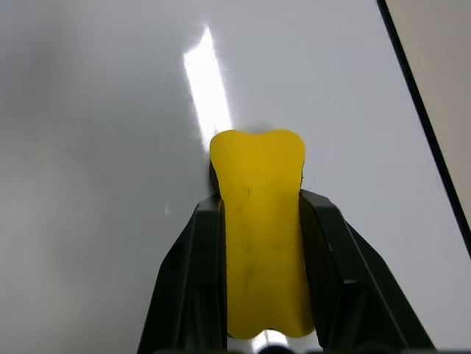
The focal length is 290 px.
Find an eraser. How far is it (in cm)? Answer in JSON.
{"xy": [260, 222], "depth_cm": 8.9}
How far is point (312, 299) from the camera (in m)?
0.08
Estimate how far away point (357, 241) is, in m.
0.07
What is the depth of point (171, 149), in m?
0.12
